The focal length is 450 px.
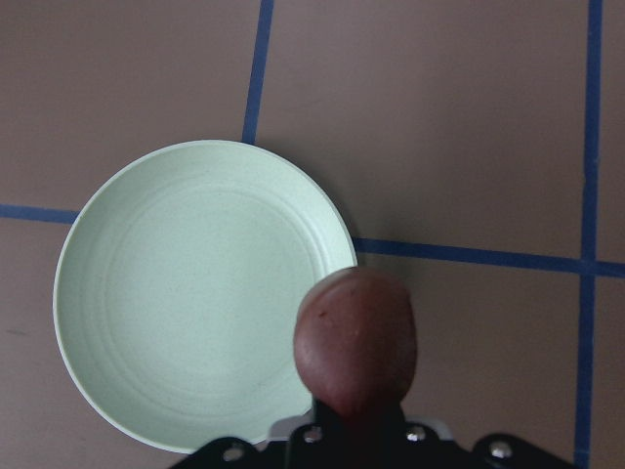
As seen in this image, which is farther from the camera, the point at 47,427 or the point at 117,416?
the point at 47,427

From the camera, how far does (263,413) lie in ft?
0.951

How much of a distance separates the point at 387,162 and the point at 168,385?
0.215 m

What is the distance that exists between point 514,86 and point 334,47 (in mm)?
132

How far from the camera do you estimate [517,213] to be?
1.016ft

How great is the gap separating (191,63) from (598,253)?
12.52 inches

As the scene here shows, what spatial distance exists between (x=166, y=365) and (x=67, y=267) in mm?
93

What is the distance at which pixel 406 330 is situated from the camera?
0.505ft

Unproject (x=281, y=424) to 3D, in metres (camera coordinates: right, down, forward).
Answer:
(-0.010, 0.053, 0.126)

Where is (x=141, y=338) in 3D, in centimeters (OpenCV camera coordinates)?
(-12.1, 7.2, 31.1)

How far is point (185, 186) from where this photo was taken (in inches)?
12.56

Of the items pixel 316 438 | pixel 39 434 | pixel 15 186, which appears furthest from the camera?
pixel 15 186

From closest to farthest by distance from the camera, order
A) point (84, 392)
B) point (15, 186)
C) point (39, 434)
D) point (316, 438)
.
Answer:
point (316, 438) → point (84, 392) → point (39, 434) → point (15, 186)

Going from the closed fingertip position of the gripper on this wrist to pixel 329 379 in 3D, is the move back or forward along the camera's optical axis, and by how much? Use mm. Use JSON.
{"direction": "back", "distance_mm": 20}

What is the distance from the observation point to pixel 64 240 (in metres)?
0.326

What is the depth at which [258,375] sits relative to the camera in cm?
30.3

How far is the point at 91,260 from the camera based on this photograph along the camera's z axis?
0.310 metres

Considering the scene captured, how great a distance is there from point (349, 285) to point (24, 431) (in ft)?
0.940

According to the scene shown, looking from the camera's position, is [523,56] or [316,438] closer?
[316,438]

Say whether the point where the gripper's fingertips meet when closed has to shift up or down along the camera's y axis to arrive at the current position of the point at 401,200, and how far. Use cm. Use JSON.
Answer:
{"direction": "up", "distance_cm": 8.1}

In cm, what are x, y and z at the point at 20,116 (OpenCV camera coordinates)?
(-22.5, -8.9, 34.2)

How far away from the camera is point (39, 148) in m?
0.337

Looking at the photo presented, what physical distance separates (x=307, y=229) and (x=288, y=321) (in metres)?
0.064

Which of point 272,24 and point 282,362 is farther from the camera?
point 272,24

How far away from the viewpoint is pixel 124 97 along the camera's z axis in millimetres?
338

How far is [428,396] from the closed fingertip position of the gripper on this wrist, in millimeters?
158

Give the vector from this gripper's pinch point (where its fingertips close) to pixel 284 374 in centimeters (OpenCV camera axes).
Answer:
(-3.3, 3.5, 13.9)
